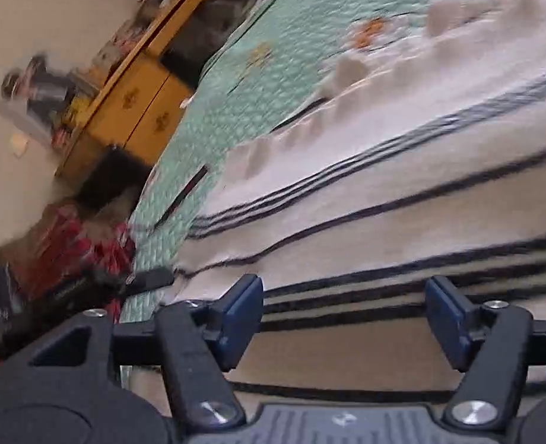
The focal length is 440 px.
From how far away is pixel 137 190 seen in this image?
4.569 feet

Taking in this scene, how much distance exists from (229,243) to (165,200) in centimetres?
40.2

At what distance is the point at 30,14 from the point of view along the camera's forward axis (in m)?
1.860

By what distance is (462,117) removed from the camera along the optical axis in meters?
0.228

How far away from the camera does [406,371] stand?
7.22 inches

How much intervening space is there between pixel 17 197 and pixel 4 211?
3.47 inches

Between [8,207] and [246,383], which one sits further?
[8,207]

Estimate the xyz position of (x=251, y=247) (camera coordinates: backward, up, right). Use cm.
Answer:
(-31.3, -1.8, -1.5)

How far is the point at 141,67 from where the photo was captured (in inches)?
63.42

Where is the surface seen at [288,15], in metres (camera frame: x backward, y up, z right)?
(-0.775, 0.389, 0.020)

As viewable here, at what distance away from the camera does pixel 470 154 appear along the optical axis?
8.23 inches

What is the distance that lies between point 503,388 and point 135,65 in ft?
5.771

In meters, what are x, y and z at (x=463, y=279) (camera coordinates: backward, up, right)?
(-0.177, -0.026, 0.080)

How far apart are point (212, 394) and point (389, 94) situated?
280mm

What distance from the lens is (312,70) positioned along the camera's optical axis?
51.0 cm

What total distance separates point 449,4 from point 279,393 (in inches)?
12.02

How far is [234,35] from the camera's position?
1.082m

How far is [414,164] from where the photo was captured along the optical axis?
23.4cm

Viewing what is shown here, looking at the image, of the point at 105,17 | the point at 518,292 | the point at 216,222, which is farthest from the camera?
the point at 105,17

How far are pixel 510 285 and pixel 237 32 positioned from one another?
1073 millimetres

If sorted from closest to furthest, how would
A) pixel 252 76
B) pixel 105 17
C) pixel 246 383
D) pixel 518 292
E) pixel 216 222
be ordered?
pixel 518 292
pixel 246 383
pixel 216 222
pixel 252 76
pixel 105 17

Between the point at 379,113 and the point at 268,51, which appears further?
the point at 268,51
